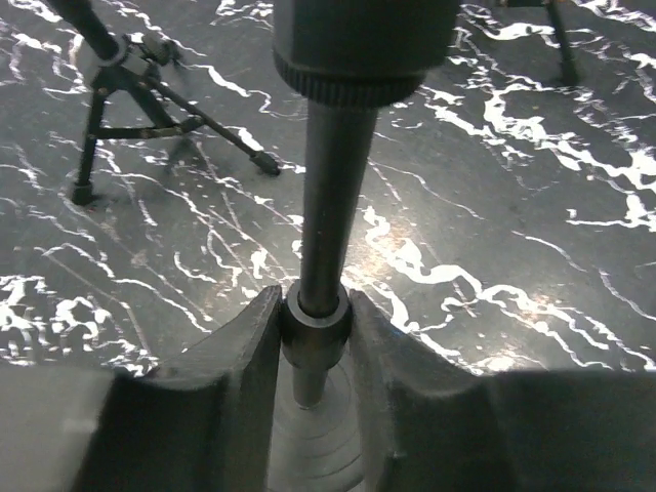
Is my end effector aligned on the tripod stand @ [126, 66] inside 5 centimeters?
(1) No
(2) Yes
1

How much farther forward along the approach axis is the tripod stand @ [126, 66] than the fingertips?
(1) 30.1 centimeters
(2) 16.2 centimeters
2

